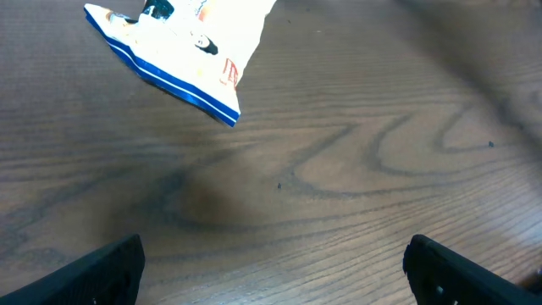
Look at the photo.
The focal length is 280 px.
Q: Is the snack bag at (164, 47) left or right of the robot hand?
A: Left.
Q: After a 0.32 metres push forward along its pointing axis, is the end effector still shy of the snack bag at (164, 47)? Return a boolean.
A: False
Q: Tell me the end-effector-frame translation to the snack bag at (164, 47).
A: 0.076 metres to the left, 0.054 metres up, 0.136 metres forward.
